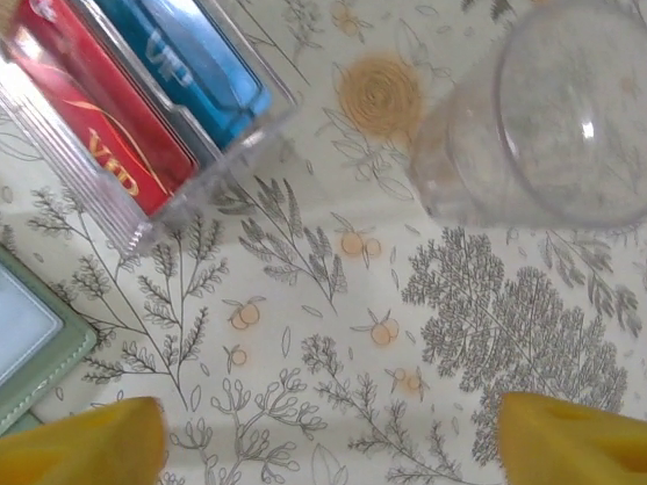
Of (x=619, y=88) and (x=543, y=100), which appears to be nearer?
(x=619, y=88)

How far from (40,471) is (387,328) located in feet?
0.572

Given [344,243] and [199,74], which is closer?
[199,74]

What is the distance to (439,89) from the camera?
243mm

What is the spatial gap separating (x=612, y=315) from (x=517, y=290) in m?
0.067

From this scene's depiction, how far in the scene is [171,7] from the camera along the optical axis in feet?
0.517

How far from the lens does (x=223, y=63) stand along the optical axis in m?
0.159

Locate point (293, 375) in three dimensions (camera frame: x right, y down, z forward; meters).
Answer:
(-0.014, 0.063, 0.215)

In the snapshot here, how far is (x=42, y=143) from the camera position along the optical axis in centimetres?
18.9

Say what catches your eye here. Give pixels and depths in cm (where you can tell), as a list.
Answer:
- translucent cup (567, 116): 21.5 cm
- small clear box (126, 94)

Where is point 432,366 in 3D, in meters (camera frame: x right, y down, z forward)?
(0.056, 0.064, 0.232)

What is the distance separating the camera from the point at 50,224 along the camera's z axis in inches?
7.62

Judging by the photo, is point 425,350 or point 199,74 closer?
point 199,74

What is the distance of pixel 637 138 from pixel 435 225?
0.095 meters

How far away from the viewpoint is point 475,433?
0.236 meters

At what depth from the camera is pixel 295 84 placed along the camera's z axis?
0.733 feet

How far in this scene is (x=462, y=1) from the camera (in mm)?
249

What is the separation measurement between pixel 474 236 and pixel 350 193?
0.073m
